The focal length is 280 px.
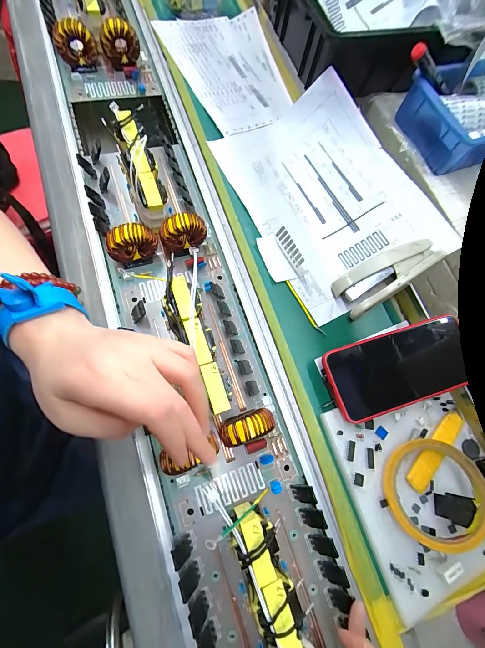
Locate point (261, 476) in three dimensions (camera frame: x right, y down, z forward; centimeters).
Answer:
(1.9, 15.5, 28.7)

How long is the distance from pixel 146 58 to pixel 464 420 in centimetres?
67.2

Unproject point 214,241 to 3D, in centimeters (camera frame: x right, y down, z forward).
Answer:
(-3.6, -10.5, 36.0)

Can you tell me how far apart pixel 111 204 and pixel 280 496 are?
0.389 meters

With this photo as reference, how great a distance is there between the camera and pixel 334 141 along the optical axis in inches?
15.30

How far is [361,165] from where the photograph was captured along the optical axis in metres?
0.380

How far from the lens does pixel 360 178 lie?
14.87 inches

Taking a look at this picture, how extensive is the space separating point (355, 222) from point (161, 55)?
407 mm

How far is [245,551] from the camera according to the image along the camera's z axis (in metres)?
0.223

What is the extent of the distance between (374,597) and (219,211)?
0.433 m

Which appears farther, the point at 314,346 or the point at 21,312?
the point at 314,346

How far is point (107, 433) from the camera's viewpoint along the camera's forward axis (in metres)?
0.166

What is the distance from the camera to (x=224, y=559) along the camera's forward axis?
260 mm

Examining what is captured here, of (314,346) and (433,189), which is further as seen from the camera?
(433,189)

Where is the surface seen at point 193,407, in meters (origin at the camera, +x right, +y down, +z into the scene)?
(-0.031, 0.052, 0.178)

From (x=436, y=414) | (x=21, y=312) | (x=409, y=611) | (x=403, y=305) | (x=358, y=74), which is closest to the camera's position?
(x=21, y=312)

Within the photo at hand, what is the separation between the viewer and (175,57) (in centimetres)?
45.0

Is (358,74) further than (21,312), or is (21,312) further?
(358,74)

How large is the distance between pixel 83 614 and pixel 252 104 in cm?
148.7

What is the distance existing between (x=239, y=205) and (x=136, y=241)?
0.451 ft

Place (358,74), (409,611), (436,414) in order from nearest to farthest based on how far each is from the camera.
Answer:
(409,611) → (436,414) → (358,74)

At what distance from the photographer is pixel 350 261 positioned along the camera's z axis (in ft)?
1.206

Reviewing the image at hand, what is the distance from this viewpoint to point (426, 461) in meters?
0.290
